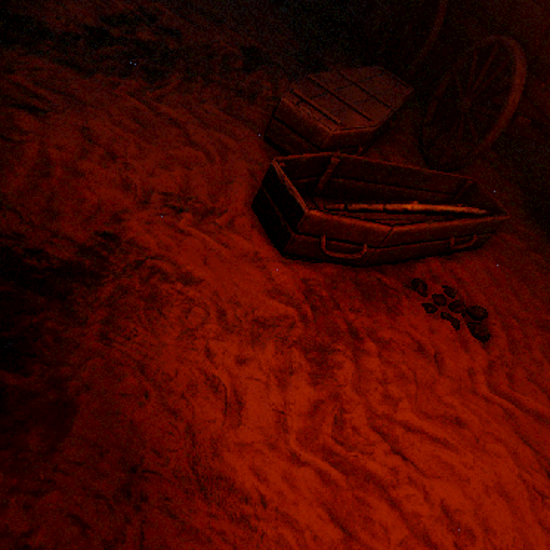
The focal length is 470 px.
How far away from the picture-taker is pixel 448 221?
3.34m

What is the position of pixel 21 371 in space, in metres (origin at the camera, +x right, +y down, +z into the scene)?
(-0.98, 0.37, 1.71)

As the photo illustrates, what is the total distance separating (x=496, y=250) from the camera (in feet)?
13.9

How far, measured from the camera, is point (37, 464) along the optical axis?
149 centimetres

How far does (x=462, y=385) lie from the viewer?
2.76 meters

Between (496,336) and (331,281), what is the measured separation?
120 centimetres

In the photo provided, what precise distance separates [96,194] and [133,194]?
228 mm

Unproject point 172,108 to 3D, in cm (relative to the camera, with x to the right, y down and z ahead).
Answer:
(-78, -121, 362)

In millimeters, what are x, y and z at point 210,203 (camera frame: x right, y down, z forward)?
(-411, -431, 2987)

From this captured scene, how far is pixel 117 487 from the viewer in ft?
5.10

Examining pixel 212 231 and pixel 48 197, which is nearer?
pixel 48 197

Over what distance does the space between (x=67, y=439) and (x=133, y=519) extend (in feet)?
1.23

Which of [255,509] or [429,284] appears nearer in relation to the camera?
[255,509]

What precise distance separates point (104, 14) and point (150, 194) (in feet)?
7.49

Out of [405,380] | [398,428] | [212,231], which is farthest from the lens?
[212,231]

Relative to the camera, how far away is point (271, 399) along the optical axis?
6.86ft

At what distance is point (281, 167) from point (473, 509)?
2.06 metres

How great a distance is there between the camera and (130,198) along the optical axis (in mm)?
2721

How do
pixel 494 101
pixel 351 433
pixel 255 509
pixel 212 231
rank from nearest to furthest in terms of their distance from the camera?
pixel 255 509
pixel 351 433
pixel 212 231
pixel 494 101

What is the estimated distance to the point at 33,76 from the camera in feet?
10.5

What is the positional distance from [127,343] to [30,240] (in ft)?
2.40

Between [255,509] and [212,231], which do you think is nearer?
[255,509]

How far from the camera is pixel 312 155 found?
3.20 meters
